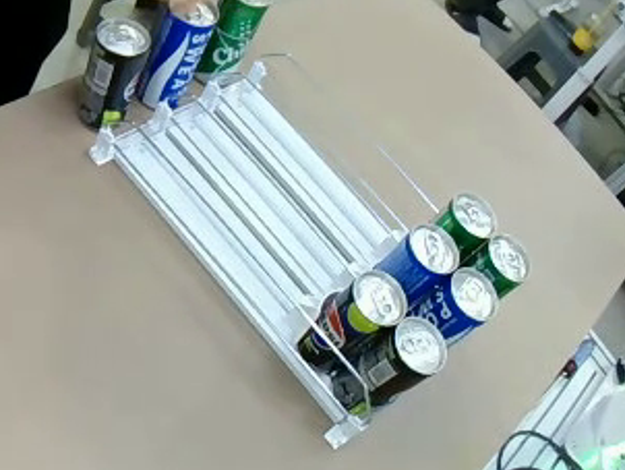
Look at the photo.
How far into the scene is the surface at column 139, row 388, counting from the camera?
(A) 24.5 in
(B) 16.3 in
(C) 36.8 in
A
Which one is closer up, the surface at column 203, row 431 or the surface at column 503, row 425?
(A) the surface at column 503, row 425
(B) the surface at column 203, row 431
B
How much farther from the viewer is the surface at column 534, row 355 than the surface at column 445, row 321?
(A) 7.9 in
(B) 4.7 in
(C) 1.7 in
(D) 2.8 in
A
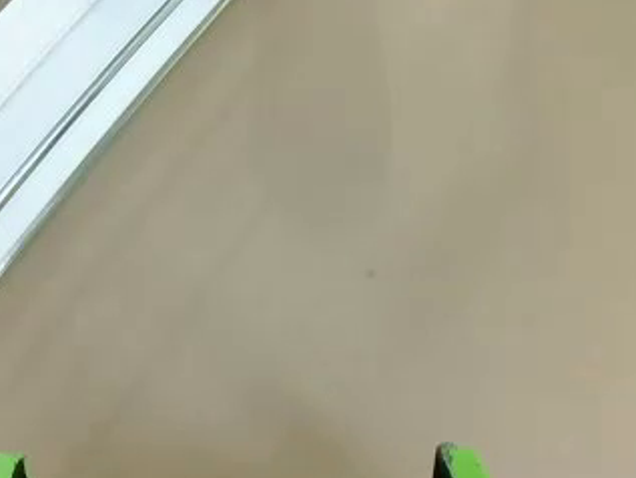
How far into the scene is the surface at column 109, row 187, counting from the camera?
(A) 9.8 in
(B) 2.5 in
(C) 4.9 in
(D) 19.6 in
A
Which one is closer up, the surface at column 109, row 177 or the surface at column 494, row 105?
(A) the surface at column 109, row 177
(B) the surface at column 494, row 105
A
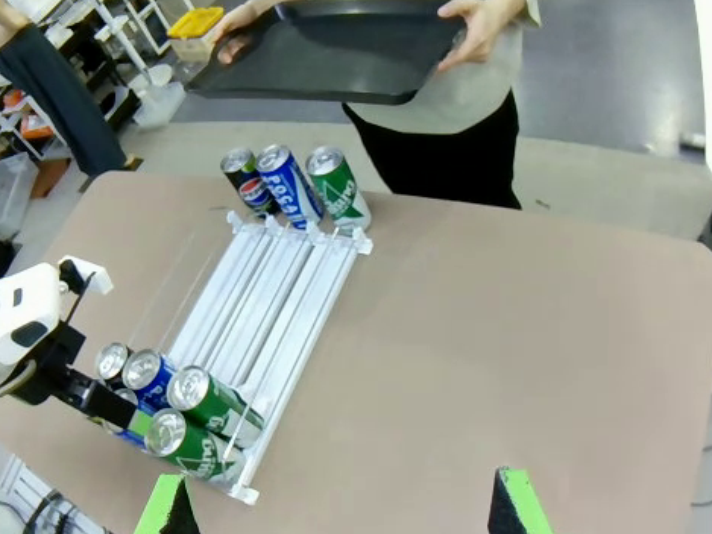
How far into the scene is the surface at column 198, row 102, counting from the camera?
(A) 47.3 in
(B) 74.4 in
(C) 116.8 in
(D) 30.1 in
C
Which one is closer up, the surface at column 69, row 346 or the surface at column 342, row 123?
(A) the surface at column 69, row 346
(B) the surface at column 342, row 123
A
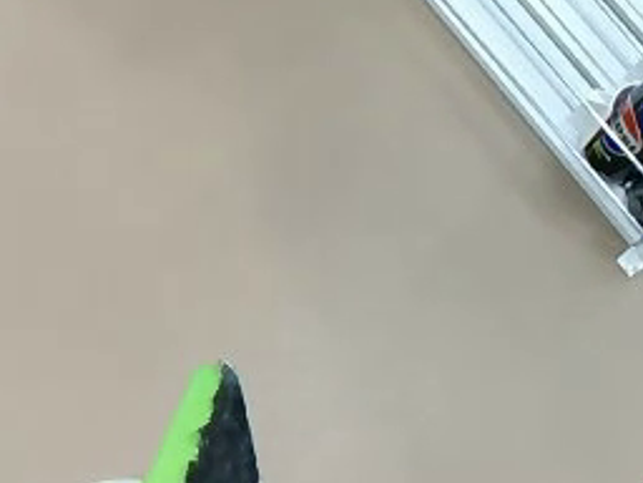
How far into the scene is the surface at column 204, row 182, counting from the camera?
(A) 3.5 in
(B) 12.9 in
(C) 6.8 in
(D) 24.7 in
D
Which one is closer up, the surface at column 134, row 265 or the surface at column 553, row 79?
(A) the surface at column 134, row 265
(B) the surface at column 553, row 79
A
